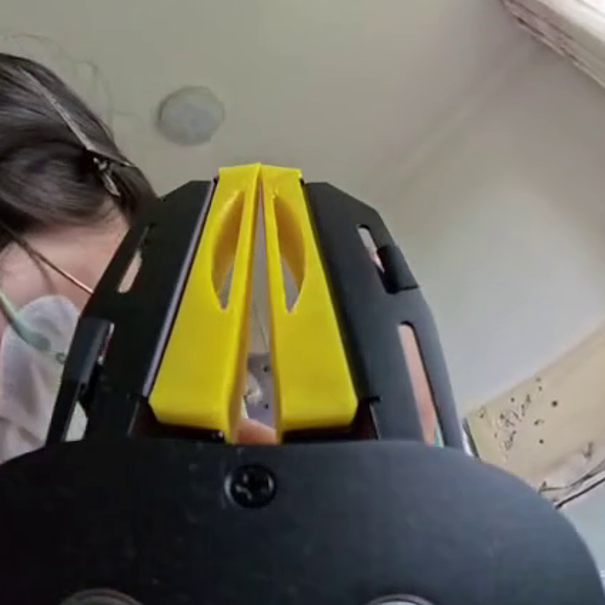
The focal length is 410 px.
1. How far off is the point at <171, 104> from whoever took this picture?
roughly 375 centimetres
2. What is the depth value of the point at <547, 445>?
roughly 415 centimetres
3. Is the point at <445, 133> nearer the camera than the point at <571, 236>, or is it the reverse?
the point at <571, 236>
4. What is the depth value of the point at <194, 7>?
roughly 299 centimetres
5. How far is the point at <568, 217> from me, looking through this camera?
roughly 449 centimetres
